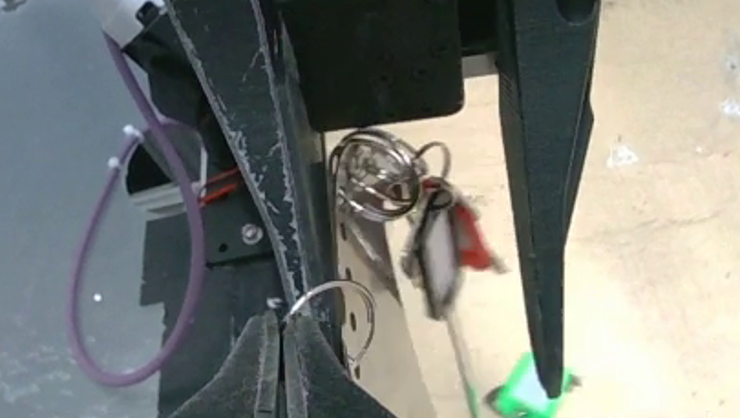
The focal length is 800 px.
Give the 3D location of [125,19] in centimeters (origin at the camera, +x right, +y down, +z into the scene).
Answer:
(-13.6, -10.5, 42.3)

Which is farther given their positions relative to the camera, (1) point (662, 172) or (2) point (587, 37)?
(1) point (662, 172)

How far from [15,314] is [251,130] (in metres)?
0.445

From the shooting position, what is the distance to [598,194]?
47.1 cm

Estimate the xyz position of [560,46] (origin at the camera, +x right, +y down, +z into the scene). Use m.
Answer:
(0.035, -0.030, 0.150)

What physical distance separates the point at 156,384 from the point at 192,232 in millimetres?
99

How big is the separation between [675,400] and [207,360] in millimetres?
255

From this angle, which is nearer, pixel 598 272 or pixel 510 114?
pixel 510 114

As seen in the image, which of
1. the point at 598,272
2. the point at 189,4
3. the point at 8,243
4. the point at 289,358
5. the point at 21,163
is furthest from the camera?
the point at 21,163

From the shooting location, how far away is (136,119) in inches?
23.69

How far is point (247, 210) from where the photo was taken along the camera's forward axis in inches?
20.36

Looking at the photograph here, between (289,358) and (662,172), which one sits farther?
(662,172)

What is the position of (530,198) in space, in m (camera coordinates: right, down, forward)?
(0.031, -0.002, 0.158)

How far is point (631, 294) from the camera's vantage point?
436 millimetres

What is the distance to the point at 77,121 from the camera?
62.2cm

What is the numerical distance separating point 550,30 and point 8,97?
626mm

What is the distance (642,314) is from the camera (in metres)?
0.429

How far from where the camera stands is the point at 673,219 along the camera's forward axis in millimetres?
451

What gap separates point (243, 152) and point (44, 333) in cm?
41.9

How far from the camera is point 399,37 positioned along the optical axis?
183mm

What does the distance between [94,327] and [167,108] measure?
15.4 centimetres

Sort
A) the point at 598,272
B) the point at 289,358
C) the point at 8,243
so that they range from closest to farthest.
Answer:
1. the point at 289,358
2. the point at 598,272
3. the point at 8,243

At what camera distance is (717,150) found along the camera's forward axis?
0.465 m
